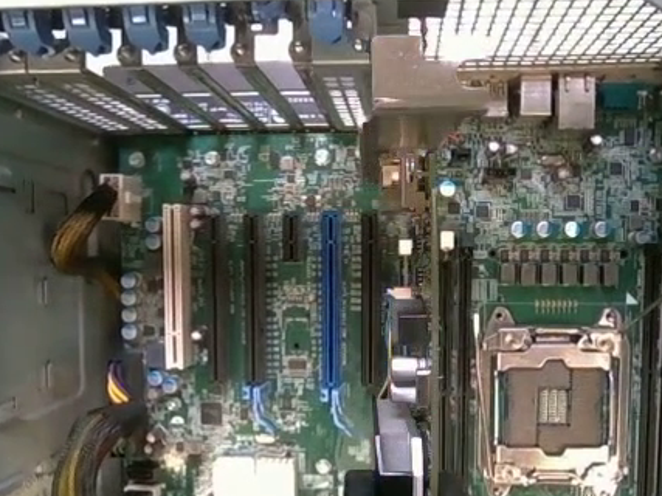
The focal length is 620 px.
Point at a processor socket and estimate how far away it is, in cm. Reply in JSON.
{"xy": [554, 382], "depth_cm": 31.5}
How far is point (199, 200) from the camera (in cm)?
32.3
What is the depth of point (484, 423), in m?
0.315
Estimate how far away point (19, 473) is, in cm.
25.6
